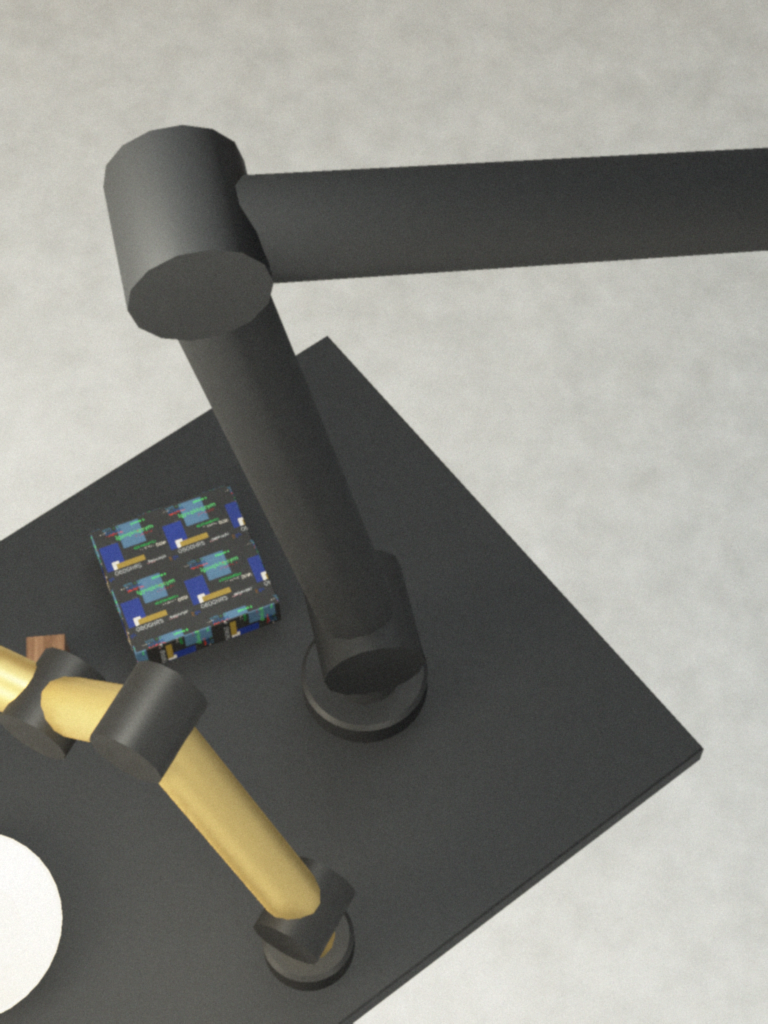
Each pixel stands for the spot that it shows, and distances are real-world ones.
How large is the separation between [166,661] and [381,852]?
274 millimetres

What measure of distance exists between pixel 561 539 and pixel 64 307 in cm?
85.8

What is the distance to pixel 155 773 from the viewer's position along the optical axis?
1.389 m

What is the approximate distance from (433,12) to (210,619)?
1821mm

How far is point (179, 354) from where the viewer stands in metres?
3.003

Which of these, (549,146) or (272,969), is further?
(549,146)

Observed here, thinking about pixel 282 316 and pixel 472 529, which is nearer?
pixel 472 529

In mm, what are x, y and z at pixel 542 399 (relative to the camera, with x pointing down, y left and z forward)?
(-170, -239, 2960)

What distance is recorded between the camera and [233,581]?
1.832 meters

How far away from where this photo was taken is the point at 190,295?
1.166m

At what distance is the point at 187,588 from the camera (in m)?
1.829

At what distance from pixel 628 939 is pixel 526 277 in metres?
1.064

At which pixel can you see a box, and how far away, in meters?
(185, 576), 1.835 meters

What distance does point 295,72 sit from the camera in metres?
3.282

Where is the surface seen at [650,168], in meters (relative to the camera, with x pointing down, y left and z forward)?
(-0.217, -0.168, 1.240)

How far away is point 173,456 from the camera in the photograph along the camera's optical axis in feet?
6.382

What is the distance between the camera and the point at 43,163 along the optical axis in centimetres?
318.9
